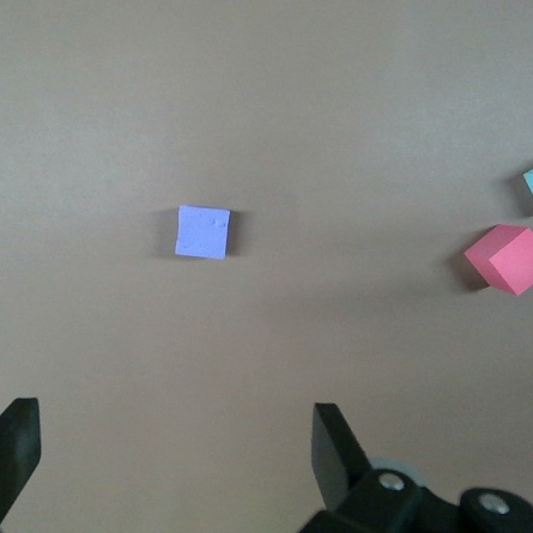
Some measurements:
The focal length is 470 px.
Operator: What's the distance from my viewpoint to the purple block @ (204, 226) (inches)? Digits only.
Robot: 22.0
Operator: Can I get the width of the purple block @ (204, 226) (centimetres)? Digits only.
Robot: 5.8
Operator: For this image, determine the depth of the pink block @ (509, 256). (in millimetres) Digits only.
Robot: 553
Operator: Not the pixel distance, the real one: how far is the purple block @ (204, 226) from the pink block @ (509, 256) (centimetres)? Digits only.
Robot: 36.9
